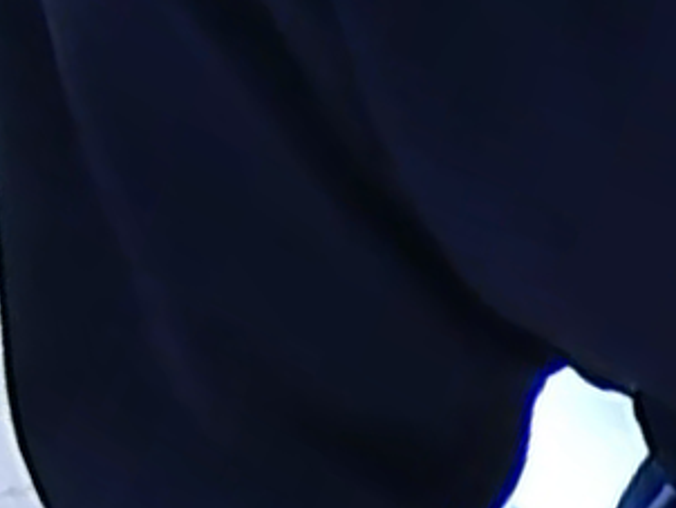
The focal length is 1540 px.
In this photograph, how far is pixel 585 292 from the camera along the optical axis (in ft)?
0.841

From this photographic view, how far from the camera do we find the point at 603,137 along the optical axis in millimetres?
238

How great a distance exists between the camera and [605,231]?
24.7 centimetres

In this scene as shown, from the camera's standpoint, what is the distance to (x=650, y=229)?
0.247m

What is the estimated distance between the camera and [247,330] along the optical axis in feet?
0.991

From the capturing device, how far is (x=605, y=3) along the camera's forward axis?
0.759ft

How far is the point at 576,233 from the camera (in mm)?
248

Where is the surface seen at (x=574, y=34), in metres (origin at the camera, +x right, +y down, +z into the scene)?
(0.034, -0.032, 0.232)

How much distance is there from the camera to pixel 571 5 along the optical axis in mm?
231

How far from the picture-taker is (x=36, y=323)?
0.320m
